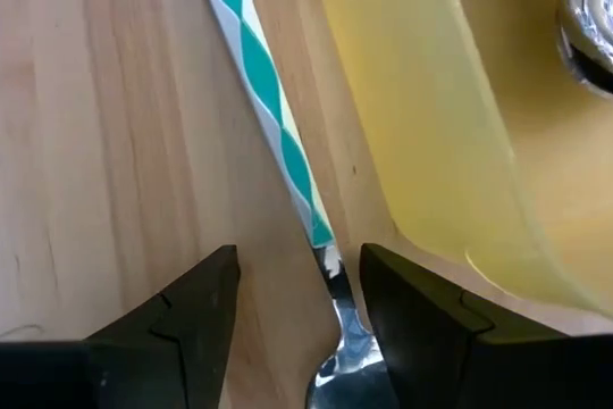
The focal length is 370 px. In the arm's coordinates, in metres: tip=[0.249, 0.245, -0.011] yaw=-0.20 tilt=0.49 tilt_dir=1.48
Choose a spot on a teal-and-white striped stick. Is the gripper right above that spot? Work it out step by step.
Teal-and-white striped stick: at (275, 125)
Going straight down, the gripper lands at: (306, 266)
Gap right in the picture ≈ -0.009 m
Gap up in the picture ≈ 0.042 m
Picture right, in the arm's axes = (cos(yaw), sin(yaw)) = (cos(-0.20), sin(-0.20)) = (0.980, -0.199)
Picture up, in the arm's axes = (-sin(yaw), cos(yaw)) = (0.199, 0.980)
Move = gap right × picture right + gap up × picture up = -0.009 × (0.980, -0.199) + 0.042 × (0.199, 0.980) = (0.000, 0.043) m
Goal = tip + move = (0.249, 0.245) + (0.000, 0.043) = (0.249, 0.288) m
Length of the move = √(0.000² + 0.043²) = 0.043 m
Lined up (within 0.02 m)? 0.043 ≥ 0.02, so no
